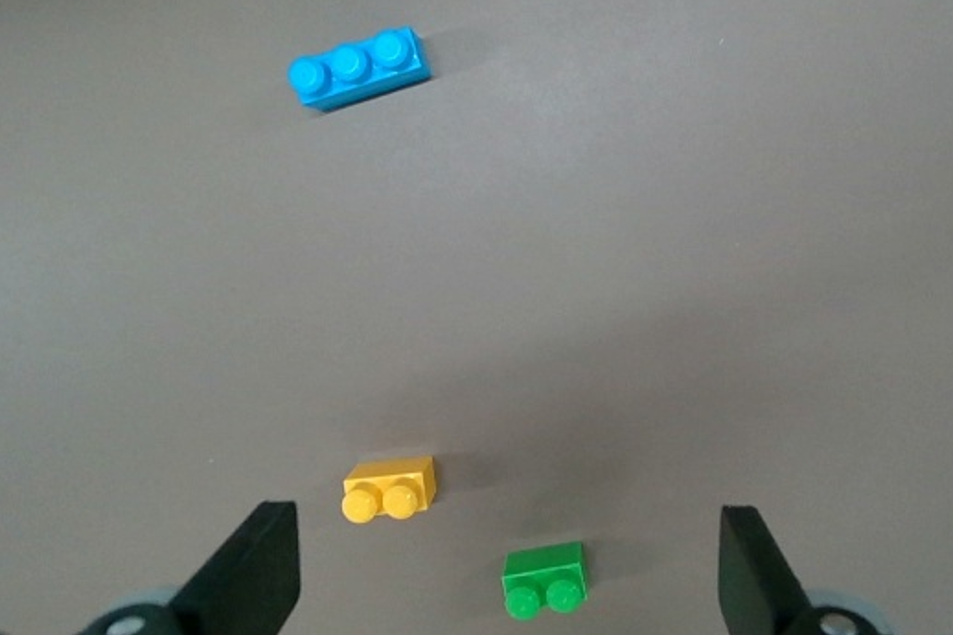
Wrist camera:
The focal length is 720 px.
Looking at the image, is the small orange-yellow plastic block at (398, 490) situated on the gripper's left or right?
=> Left.
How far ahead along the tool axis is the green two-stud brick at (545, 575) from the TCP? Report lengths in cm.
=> 36.6 centimetres.
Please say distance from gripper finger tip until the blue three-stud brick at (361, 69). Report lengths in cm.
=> 42.6 centimetres.
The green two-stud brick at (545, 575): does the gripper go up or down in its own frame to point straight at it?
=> Down.
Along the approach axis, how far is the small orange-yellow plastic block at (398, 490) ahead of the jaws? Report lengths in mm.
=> 354 millimetres.
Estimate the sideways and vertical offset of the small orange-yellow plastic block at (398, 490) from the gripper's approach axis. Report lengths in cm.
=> 10.9 centimetres left, 14.8 centimetres down.
